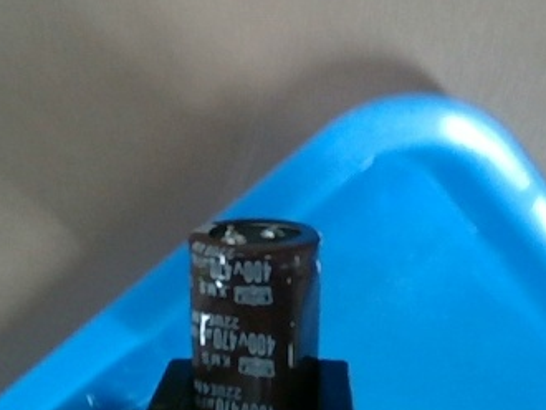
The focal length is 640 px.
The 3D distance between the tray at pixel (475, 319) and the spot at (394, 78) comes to 0.09 meters.
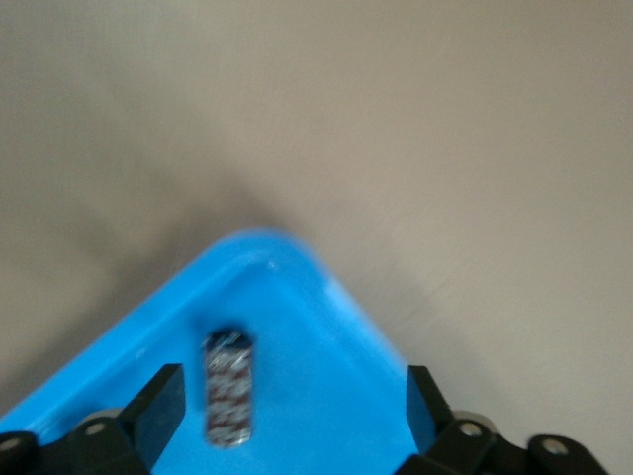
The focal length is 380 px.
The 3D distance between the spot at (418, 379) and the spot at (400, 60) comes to 0.17 meters.
